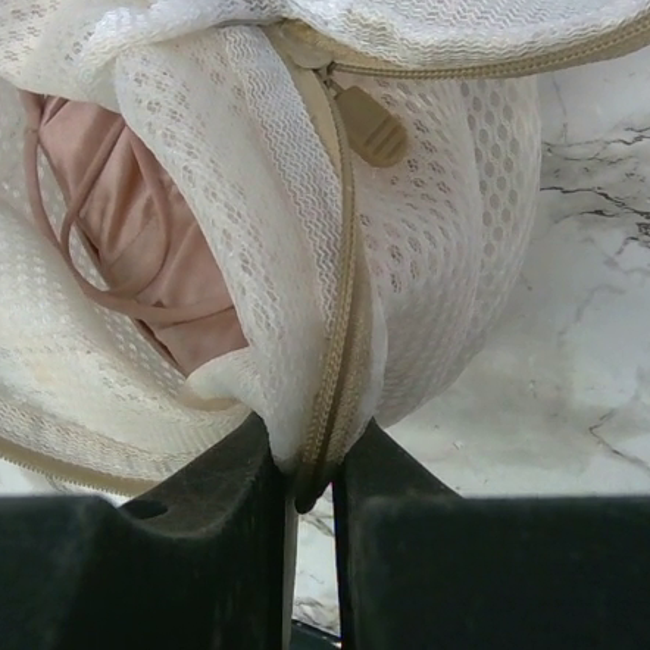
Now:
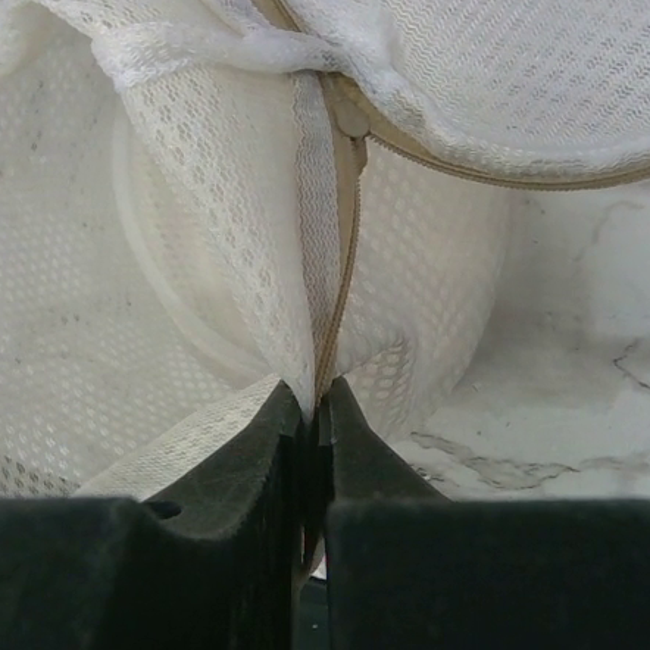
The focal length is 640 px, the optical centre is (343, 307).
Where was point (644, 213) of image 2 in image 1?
[625, 298]
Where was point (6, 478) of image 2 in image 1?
hidden
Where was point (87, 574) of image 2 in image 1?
on the gripper
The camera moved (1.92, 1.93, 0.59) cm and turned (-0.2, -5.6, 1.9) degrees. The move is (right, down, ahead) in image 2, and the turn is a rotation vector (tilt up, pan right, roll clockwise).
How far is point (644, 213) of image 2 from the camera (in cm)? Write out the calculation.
Same point in image 1: (625, 298)
Lens distortion: small
Corrected for the turn = (625, 298) rotated by (0.2, 5.6, -1.9) degrees = (703, 284)
Parallax in y = 284 − 213 = 71 px
Pixels from centre = 284 − 307 = -23 px
Depth = (focal length × move down − pixels from centre × move ahead) / parallax = (640 × 1.93 − (-23) × 0.59) / 71 = (1235.2 − (-13.57)) / 71 = 1248.77 / 71 = 17.6 cm
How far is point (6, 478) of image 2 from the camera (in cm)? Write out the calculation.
Same point in image 1: hidden, so can't triangulate
Depth ≈ 16.2 cm
